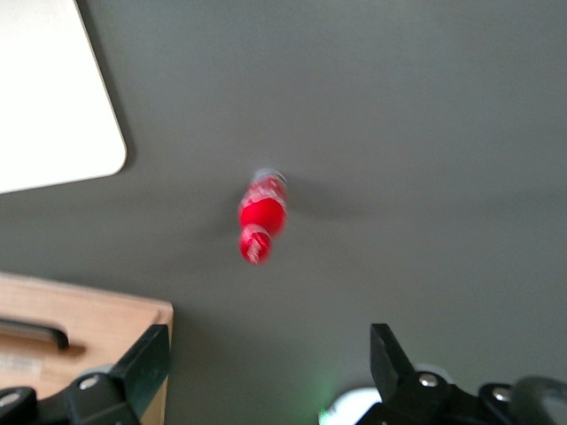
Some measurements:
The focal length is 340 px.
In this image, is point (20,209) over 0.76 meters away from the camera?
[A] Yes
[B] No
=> B
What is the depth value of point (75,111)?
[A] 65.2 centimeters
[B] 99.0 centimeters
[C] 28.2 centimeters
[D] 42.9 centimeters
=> D
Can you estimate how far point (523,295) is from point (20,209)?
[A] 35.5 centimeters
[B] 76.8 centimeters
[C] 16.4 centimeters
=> B
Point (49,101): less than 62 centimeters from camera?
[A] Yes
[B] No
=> A
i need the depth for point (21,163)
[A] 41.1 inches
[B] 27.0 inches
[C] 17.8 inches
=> C
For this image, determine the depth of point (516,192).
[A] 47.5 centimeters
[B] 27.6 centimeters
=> A
